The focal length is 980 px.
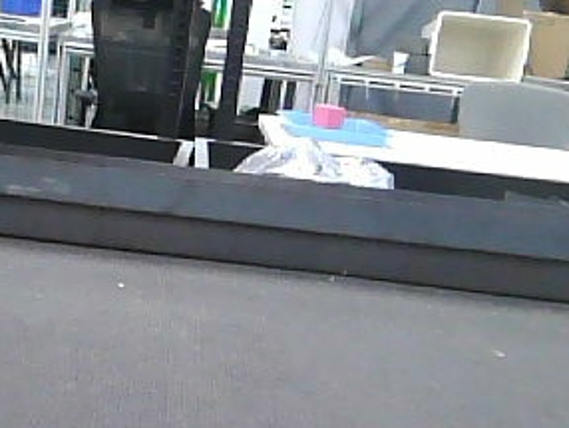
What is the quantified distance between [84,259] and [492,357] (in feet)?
1.147

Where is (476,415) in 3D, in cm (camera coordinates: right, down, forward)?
(12.0, 12.7, 63.6)

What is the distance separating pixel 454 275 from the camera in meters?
0.935

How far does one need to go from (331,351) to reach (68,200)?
0.316 meters

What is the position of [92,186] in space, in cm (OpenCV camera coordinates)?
(-17.6, -2.6, 89.5)

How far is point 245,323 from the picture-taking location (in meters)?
0.745

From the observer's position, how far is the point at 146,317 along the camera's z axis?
72.8 centimetres

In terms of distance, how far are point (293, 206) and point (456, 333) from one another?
20.0 centimetres

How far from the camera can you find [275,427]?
57.2 centimetres

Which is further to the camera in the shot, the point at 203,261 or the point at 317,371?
the point at 203,261

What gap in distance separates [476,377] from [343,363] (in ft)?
0.301

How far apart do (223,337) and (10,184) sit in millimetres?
300

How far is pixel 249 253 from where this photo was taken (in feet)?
3.021

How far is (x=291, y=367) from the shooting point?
2.195 feet

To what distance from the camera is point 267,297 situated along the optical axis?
0.813 metres

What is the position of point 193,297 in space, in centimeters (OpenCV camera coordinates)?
(-7.2, 6.7, 78.6)

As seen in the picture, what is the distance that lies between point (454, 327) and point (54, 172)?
38.0cm

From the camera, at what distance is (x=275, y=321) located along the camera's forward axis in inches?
29.94

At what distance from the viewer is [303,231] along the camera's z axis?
3.012 ft
